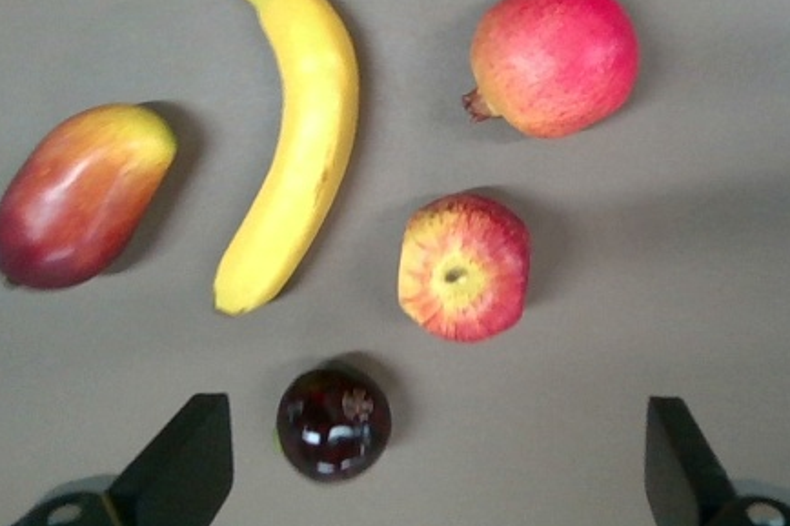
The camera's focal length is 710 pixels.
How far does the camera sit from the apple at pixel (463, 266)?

33 cm

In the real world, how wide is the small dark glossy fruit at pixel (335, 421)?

6 cm

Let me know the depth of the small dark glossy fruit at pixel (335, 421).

36 cm

